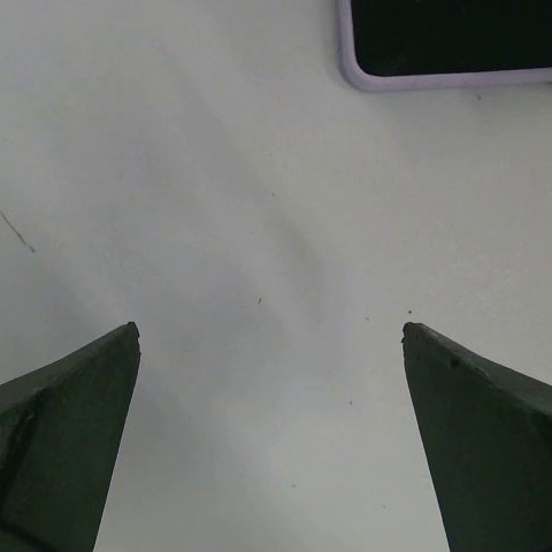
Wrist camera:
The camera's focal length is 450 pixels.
How far is the lilac case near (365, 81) from where the picture was taken (centimeters)? Roughly is fine.
22 cm
Left or right: which way must the jaws travel to line up with the lilac case?
right
Tell me the gap between the fingertips and the phone. I need it in centimeters. Roughly is fine.
16 cm
